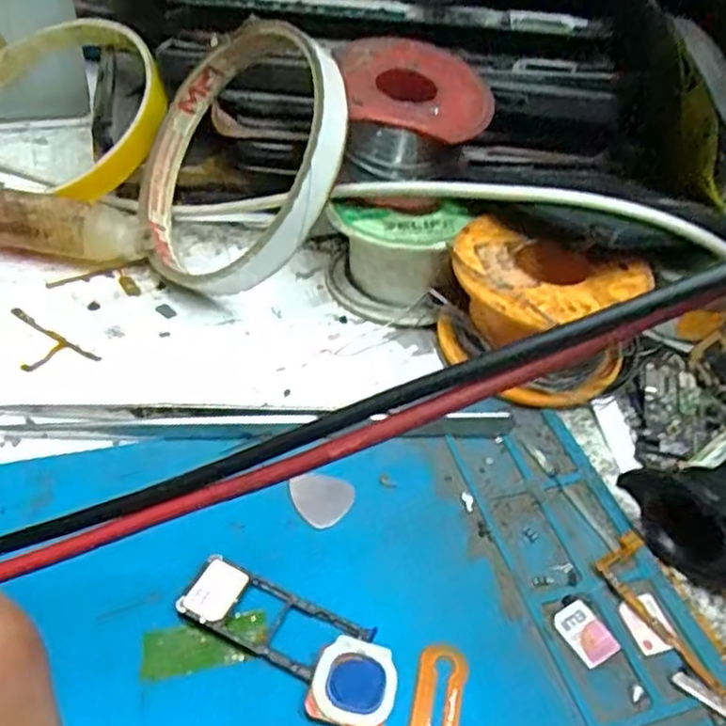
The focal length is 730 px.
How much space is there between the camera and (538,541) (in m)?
0.169

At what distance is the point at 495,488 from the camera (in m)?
0.179

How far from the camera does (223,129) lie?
239mm

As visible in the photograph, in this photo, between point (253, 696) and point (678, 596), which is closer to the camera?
point (253, 696)

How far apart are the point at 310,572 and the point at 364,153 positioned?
124 millimetres

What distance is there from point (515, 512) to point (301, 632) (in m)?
0.059

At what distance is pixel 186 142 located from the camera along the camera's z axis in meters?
0.252

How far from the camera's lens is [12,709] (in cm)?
6.9

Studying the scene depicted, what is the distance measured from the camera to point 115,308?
22.5 centimetres

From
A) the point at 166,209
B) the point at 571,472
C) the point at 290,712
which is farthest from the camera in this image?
the point at 166,209

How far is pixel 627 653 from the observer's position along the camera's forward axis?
0.150 m

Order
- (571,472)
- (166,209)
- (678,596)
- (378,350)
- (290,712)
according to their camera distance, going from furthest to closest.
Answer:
(166,209), (378,350), (571,472), (678,596), (290,712)

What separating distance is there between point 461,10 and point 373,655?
7.69 inches

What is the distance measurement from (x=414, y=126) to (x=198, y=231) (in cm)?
9.2

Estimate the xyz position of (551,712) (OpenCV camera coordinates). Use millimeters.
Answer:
(36, 66, 139)

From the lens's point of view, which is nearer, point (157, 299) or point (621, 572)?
point (621, 572)

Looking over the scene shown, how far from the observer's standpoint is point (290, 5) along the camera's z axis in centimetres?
23.9

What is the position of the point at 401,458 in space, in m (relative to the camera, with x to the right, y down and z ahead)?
(0.010, 0.024, 0.183)

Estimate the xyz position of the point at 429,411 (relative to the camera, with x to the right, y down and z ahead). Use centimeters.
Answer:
(1.0, 0.8, 11.4)

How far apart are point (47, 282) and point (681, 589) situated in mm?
199

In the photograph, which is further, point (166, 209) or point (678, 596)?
point (166, 209)

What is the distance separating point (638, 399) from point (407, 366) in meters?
0.064

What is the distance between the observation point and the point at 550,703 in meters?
0.141
